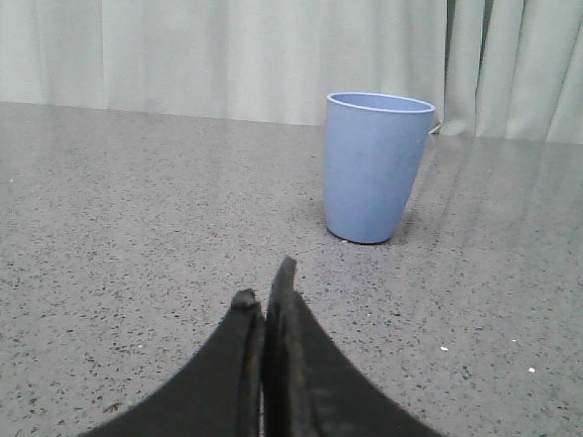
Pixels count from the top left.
> Give your best guess for how wide the blue cup at <376, 132> is.
A) 6.9 centimeters
B) 14.4 centimeters
A
> Looking at this photo, what's the depth of the blue cup at <376, 132>?
A) 33.9 centimeters
B) 16.2 centimeters
A
> how big is the blue cup at <376, 132> lengthwise
A) 12.1 centimeters
B) 5.7 centimeters
A
